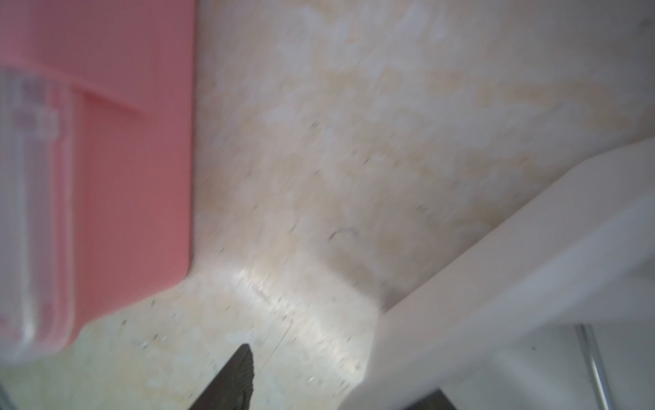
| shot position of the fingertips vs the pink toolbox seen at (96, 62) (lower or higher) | lower |
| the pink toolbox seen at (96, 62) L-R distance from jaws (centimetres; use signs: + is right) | -9.8 |
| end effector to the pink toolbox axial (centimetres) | 5.1 |
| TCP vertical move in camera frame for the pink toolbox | up |
